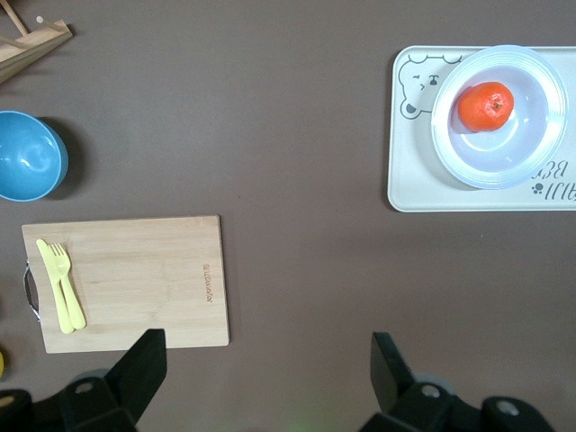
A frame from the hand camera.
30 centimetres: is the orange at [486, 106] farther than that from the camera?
yes
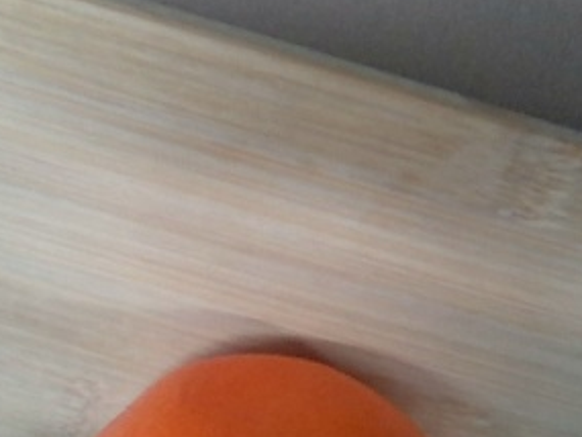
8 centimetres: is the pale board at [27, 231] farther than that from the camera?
yes
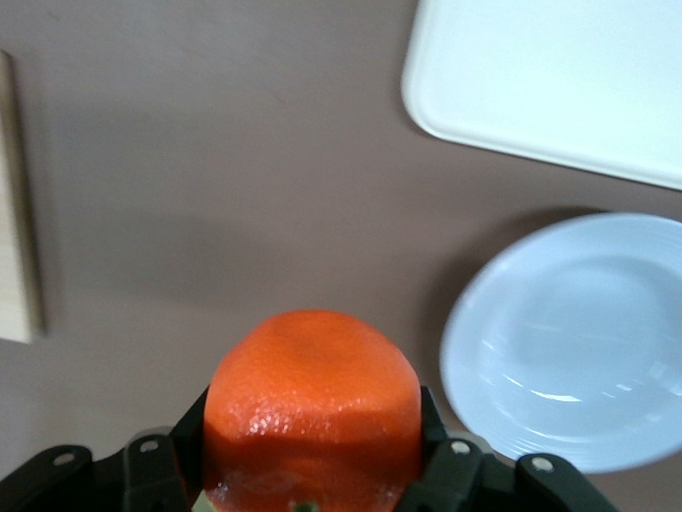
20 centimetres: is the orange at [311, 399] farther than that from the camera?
no
